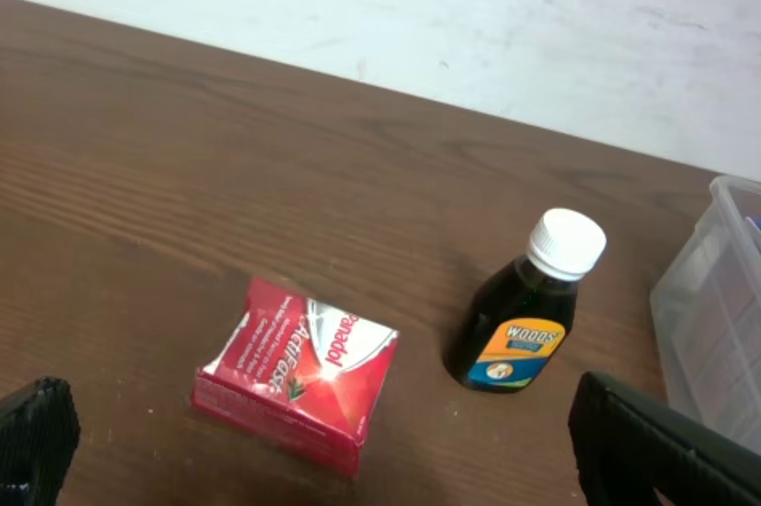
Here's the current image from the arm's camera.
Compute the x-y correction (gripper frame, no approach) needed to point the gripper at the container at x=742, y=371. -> right: 8.6 in; down: 4.4 in
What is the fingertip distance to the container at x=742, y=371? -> 11.0 in
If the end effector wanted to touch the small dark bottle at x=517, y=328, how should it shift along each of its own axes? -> right: 4.1 in; down: 3.7 in; forward: 5.5 in
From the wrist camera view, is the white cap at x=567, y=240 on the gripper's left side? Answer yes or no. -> no
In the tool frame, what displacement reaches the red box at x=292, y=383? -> left: 0.3 in; down: 4.1 in; forward: 4.5 in
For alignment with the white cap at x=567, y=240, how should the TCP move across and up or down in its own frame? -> right: 4.5 in; down: 1.6 in
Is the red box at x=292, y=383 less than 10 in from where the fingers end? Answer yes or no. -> yes
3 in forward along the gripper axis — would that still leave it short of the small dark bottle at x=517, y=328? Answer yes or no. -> yes
